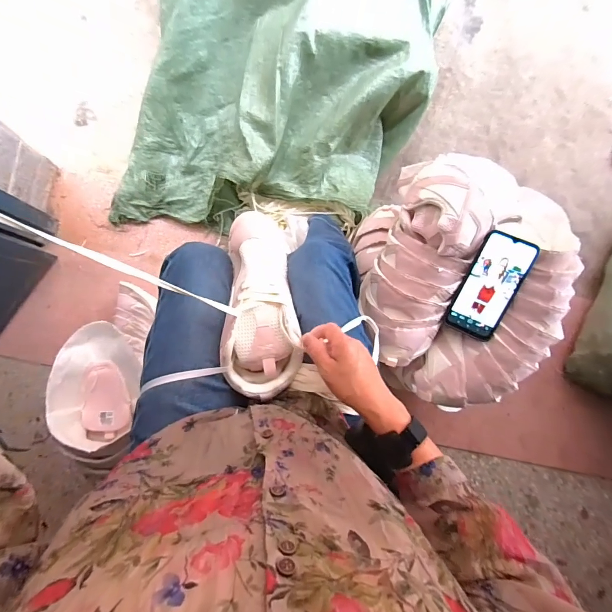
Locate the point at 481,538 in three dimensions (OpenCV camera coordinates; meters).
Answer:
(0.155, 0.205, 0.299)

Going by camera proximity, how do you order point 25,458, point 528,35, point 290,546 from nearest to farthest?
1. point 290,546
2. point 25,458
3. point 528,35

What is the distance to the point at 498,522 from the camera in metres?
0.30

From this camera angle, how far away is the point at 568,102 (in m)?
1.14

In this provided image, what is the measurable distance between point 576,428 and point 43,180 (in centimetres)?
156.6

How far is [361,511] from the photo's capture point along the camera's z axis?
258 mm

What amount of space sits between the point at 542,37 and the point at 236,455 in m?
1.51

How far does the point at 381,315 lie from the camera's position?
0.56 m

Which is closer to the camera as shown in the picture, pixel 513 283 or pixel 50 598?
pixel 50 598

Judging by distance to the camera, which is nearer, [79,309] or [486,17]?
[79,309]

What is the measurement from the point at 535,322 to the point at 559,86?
3.514ft

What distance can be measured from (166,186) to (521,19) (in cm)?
124.3

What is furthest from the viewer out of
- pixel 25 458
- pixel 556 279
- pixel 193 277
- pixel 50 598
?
pixel 25 458

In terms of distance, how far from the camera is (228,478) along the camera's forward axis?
30.0 cm

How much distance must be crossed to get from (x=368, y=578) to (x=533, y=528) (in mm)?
1087

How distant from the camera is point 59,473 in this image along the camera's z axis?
84.3 centimetres

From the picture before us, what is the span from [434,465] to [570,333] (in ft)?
3.04

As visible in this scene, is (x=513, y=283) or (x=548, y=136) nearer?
(x=513, y=283)

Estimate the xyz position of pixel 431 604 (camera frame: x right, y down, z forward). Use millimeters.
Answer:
(71, 171, 194)

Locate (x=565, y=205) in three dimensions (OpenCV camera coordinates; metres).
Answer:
(0.826, -0.321, 1.080)

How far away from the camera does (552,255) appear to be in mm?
512

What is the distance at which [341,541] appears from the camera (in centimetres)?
22.2

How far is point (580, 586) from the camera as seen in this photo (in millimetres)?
980
